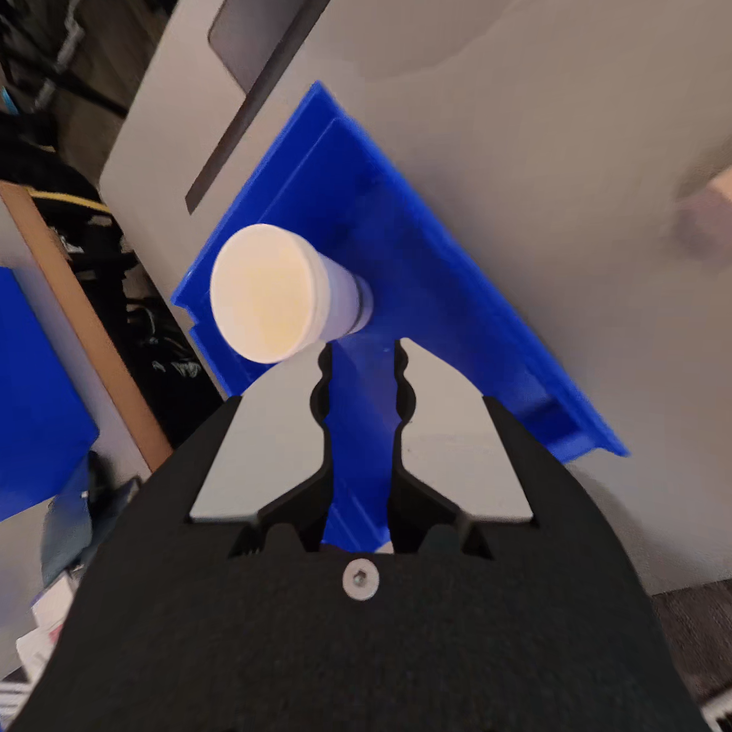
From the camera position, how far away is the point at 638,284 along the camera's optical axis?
22.1 centimetres

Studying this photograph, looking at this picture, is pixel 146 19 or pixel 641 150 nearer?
pixel 641 150

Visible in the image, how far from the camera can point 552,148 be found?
0.23 meters

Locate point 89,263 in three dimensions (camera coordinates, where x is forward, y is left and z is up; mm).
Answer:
(816, 734, 272)

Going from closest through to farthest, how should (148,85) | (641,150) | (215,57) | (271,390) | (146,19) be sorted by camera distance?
(271,390) → (641,150) → (215,57) → (148,85) → (146,19)

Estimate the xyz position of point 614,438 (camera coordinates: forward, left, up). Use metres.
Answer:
(0.154, -0.125, -0.036)

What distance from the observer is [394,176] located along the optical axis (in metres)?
0.18

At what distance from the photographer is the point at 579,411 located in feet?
0.57

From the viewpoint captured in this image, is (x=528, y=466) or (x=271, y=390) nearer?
(x=528, y=466)

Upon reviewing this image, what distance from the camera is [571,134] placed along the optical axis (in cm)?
22.5

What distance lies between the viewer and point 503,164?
0.24m

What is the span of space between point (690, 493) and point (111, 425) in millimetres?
551

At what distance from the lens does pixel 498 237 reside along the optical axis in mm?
254

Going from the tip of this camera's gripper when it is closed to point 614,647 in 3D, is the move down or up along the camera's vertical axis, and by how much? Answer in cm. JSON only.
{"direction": "down", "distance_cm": 5.1}

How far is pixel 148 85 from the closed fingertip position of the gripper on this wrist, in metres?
0.51

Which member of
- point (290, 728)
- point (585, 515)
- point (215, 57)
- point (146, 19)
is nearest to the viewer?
point (290, 728)

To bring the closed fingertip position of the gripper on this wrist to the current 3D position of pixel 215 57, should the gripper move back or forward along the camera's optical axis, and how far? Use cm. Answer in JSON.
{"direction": "forward", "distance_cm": 20.2}

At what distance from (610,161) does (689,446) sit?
8.32 inches

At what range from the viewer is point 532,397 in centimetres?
25.9

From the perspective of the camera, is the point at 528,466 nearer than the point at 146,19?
Yes

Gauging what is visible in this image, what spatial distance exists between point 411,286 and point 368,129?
0.499ft

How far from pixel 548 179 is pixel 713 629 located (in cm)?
130.2

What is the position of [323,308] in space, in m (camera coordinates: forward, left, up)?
(0.198, 0.027, 0.037)

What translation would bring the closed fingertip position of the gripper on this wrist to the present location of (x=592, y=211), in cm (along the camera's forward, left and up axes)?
(8.3, -16.8, 10.4)

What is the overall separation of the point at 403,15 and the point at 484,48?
81 mm

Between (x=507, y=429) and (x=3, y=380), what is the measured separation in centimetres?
49.2

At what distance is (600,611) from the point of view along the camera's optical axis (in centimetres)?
4.9
